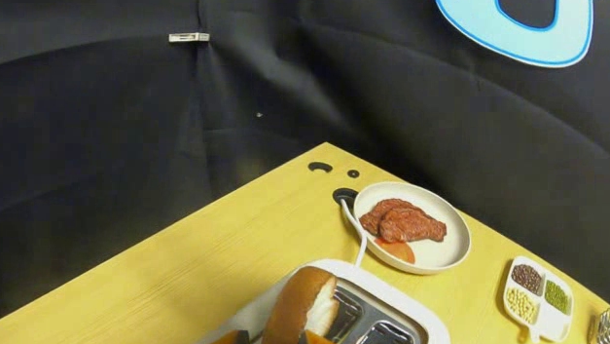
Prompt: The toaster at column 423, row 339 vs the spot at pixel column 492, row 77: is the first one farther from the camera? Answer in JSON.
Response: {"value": false}

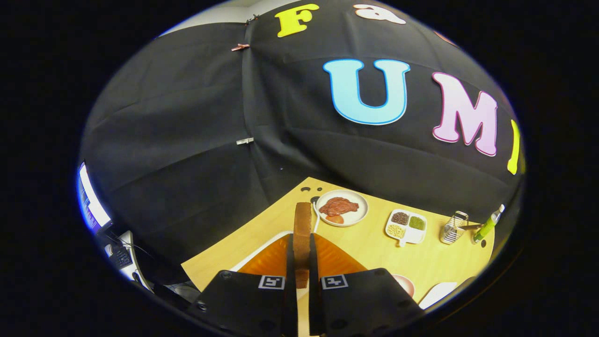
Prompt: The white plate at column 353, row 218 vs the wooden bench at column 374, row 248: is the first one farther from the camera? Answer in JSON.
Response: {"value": true}

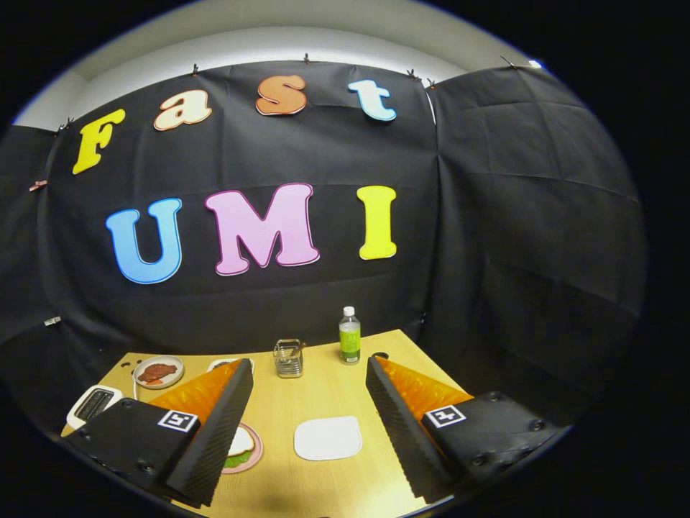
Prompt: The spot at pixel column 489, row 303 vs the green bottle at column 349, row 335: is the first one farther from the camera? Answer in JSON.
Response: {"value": true}

